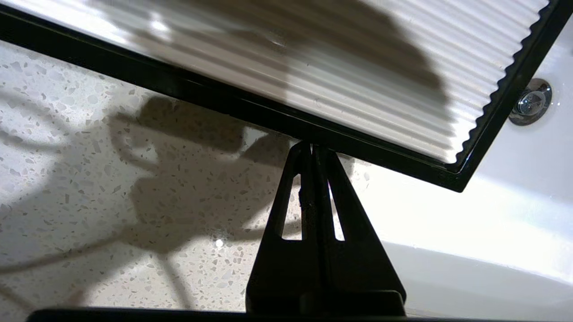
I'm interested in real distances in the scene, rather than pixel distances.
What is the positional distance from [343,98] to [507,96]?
0.208ft

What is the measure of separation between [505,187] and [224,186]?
16.95 inches

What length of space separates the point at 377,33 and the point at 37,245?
22.2cm

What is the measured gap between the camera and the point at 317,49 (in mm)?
103

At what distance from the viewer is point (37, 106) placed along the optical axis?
0.153 metres

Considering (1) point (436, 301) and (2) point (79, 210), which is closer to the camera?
(2) point (79, 210)

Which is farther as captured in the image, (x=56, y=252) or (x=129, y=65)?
(x=56, y=252)

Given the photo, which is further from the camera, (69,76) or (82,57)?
(69,76)

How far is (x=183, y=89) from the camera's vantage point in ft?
0.329

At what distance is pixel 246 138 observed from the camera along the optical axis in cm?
17.7

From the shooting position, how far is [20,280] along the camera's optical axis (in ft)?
0.602

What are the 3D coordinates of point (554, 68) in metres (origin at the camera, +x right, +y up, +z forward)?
(0.342, 0.118, 0.371)

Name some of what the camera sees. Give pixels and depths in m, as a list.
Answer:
- box [250,104]: 0.104 m

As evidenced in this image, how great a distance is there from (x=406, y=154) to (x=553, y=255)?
20.07 inches

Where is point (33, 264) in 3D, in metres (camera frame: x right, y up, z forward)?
(-0.159, -0.065, 0.181)

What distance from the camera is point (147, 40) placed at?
0.310 ft

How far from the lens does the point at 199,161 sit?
0.582 feet

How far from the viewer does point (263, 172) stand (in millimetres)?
187
